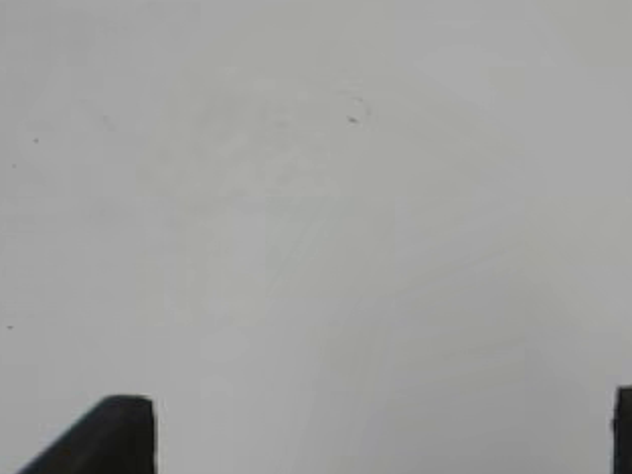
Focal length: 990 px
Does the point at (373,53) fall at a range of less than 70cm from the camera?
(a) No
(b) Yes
(b) Yes
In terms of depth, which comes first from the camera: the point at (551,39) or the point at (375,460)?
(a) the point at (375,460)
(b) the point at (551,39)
(a) the point at (375,460)
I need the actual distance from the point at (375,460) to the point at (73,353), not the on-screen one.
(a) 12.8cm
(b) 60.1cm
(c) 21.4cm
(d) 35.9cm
(a) 12.8cm
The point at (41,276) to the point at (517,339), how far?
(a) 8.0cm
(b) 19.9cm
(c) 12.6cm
(b) 19.9cm
